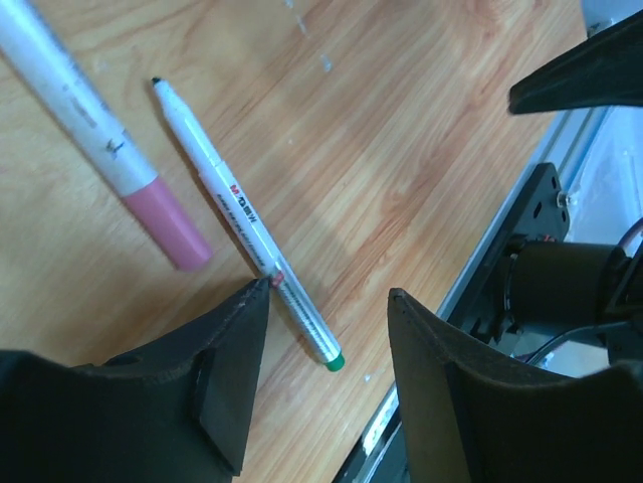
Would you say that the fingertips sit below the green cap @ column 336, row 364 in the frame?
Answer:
No.
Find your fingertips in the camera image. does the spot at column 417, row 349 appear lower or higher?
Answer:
The spot at column 417, row 349 is lower in the camera image.
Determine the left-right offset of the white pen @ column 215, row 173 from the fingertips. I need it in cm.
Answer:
I'd say 3.7 centimeters to the left.
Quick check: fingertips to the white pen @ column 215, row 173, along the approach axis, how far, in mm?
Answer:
Looks like 19 millimeters.
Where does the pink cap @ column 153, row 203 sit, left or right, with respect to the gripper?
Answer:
The answer is left.
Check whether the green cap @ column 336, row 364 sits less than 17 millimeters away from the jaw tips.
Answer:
no
